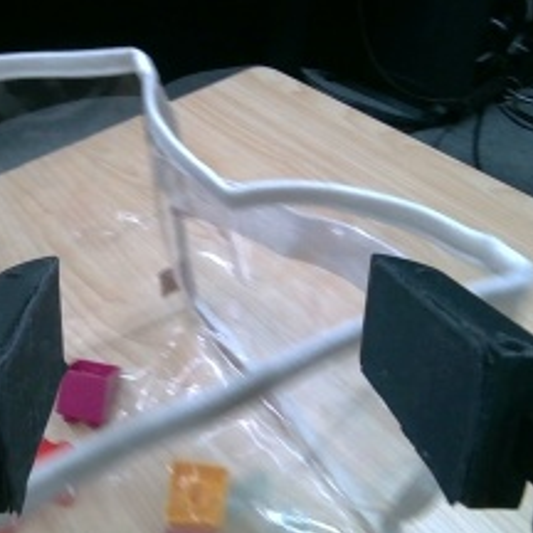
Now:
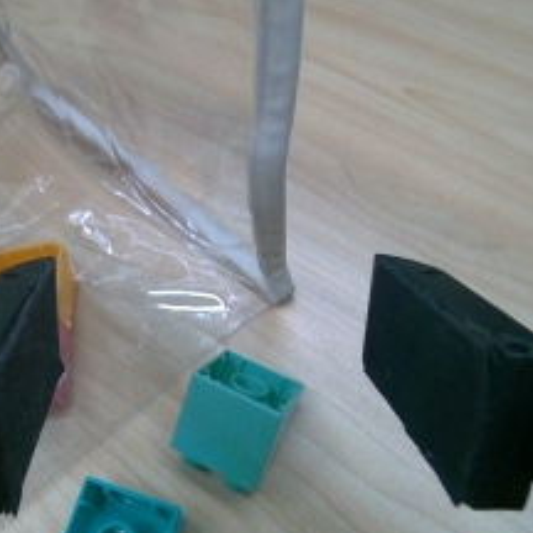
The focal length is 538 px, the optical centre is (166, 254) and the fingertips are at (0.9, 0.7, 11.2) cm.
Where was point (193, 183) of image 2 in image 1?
[329, 428]
